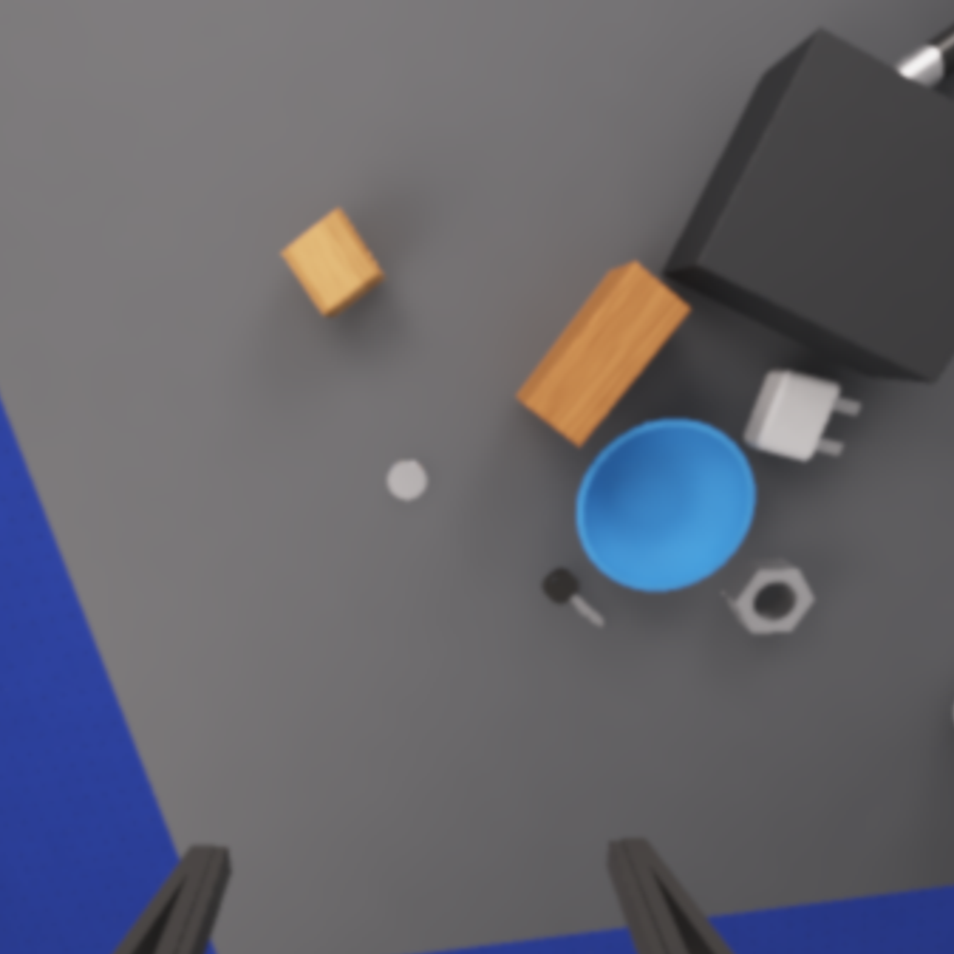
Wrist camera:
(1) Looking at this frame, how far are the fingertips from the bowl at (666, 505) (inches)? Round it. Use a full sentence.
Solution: The bowl at (666, 505) is located 13 inches from the end effector's fingertips.
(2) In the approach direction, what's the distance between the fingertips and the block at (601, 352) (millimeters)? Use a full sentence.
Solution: Moving straight along its axis, the tool tip reaches the level of the block at (601, 352) after 248 millimeters.
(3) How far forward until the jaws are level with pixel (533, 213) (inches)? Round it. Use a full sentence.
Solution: The approach depth from the fingertips to pixel (533, 213) is about 12 inches.
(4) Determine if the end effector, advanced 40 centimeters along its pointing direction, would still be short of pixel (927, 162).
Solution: no
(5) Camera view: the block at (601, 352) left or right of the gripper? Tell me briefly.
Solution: Measured against the claw, the block at (601, 352) lies right.
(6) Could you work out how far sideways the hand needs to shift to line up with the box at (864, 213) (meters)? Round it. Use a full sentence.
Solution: Compared with the fingertips, the box at (864, 213) sits off to the side by 0.20 meters to the right.
